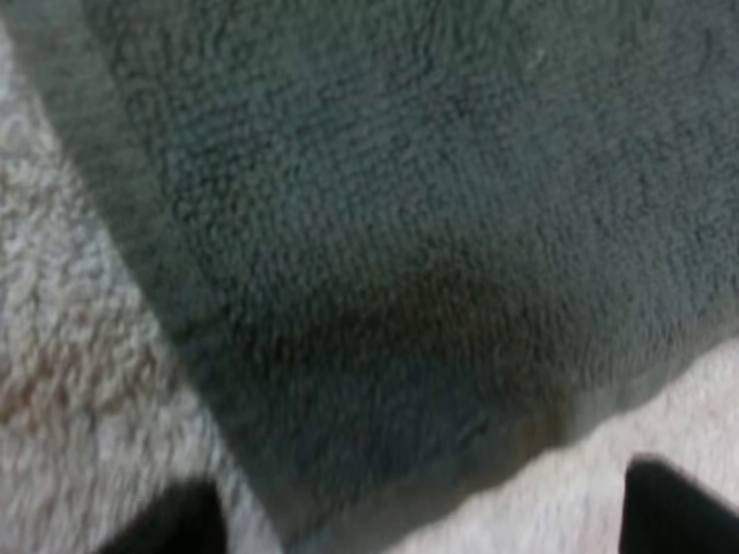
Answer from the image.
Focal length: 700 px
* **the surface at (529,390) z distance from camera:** 4.9 in
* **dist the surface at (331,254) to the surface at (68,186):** 1.4 in
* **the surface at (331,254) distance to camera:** 3.9 in
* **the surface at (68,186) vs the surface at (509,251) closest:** the surface at (68,186)
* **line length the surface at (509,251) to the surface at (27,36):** 2.8 in
